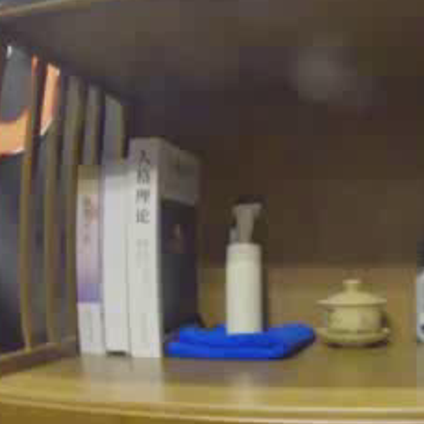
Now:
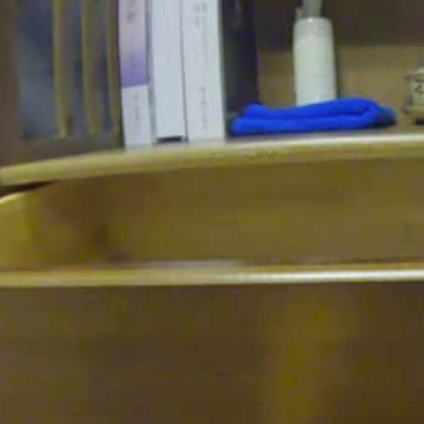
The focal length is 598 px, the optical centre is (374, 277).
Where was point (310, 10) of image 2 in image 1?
[242, 234]
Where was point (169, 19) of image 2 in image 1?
[117, 245]
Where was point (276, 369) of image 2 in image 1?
out of view
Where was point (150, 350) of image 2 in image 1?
out of view
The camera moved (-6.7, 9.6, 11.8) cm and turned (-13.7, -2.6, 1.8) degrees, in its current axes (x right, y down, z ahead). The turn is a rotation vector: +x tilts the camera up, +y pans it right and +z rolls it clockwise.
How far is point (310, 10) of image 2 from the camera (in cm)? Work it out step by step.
Match in image 1: (242, 234)
Lens distortion: too large to triangulate
Estimated depth: about 57.5 cm
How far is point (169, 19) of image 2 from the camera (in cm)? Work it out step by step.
Match in image 1: (117, 245)
Lens distortion: too large to triangulate
Estimated depth: about 46.7 cm
